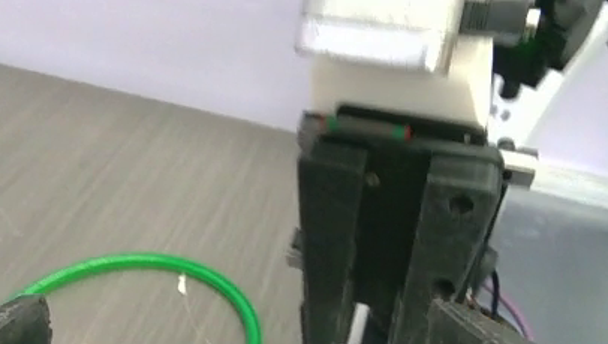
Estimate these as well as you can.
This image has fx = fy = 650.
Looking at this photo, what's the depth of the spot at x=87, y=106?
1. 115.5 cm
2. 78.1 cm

2. 78.1 cm

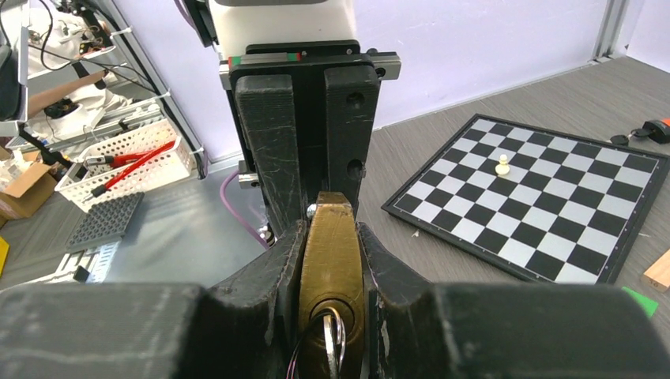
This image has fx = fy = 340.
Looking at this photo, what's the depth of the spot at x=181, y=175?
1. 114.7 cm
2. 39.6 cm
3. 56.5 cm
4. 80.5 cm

4. 80.5 cm

